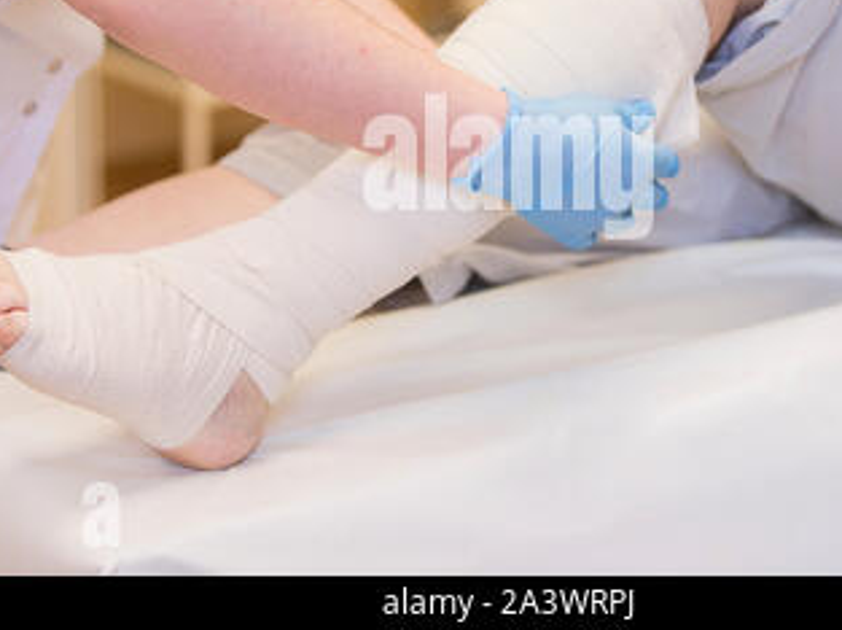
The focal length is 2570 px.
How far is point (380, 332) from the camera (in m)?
1.85
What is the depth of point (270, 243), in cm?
163.3
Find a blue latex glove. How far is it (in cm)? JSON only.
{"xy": [574, 165], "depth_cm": 162.8}
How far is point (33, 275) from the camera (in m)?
1.56
